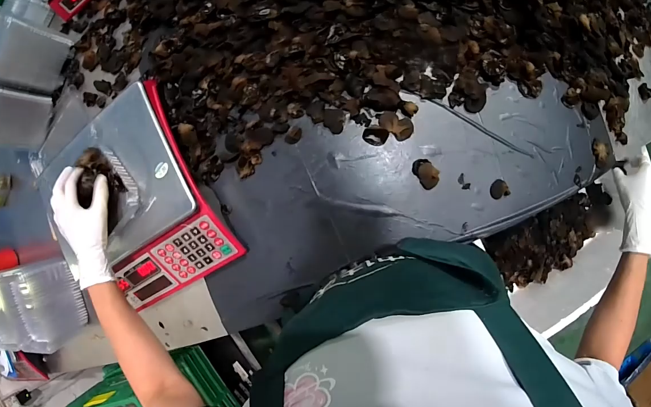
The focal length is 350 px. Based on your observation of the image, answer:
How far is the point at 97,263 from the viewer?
0.378 metres

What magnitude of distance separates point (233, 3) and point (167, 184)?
0.312 m

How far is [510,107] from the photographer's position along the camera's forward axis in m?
0.473

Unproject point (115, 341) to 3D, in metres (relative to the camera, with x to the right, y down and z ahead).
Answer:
(-0.266, 0.180, 0.365)

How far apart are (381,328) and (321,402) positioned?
7.4 cm

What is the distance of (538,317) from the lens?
72.1 cm

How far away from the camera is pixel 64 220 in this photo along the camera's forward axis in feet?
1.227

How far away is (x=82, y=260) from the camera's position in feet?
1.233

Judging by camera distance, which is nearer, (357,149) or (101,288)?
(101,288)

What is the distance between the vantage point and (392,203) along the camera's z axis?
506 mm

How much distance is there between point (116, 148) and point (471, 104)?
0.529m

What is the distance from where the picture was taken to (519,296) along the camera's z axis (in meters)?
0.856

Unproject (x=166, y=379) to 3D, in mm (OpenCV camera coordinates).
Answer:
(-198, 223, 367)

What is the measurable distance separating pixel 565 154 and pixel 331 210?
392 millimetres

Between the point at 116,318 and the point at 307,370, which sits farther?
the point at 116,318

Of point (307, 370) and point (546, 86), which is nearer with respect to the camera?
point (307, 370)

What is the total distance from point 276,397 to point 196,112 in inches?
17.23

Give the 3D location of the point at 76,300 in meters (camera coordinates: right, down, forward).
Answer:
(-0.499, 0.200, 0.553)

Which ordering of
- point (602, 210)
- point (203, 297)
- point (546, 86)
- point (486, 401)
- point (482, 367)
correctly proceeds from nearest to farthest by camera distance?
point (486, 401) → point (482, 367) → point (546, 86) → point (203, 297) → point (602, 210)

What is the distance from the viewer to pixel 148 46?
1.754ft

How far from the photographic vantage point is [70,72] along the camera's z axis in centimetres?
55.2

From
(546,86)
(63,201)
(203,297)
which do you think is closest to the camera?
(63,201)

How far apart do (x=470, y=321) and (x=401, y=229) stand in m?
0.264
